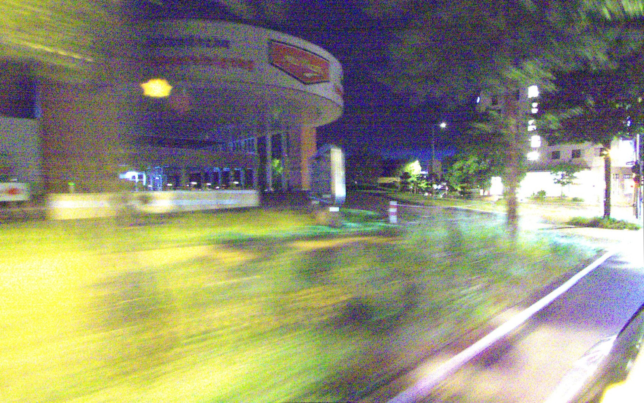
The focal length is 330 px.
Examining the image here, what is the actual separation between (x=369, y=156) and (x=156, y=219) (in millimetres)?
64711

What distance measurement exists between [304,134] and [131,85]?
167ft

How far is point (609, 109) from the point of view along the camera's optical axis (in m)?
17.3

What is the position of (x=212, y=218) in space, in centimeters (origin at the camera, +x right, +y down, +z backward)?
(-378, 73, -1195)

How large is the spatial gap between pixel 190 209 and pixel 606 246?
48.8ft

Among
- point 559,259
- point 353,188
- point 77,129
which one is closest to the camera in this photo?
point 559,259

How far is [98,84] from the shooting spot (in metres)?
2.41

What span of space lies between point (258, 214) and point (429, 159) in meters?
35.6

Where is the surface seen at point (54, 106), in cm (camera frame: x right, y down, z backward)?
(-2445, -809, -3097)

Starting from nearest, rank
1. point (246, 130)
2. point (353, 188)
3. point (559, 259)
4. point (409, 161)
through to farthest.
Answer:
point (559, 259), point (353, 188), point (246, 130), point (409, 161)

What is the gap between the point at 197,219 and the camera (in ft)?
38.0

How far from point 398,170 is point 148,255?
71077mm

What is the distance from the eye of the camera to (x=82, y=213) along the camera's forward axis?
11975 mm

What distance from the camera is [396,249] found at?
23.0 ft

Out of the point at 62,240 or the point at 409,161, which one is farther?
the point at 409,161

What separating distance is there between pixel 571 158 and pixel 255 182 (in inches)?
2144

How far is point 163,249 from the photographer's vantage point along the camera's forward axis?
7.29 meters

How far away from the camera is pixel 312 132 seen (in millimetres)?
54029

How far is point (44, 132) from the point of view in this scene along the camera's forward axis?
30475 mm

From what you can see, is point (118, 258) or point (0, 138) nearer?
point (118, 258)

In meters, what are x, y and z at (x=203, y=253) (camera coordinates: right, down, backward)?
(-2.41, 1.13, -7.01)

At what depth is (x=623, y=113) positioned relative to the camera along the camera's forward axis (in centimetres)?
1500
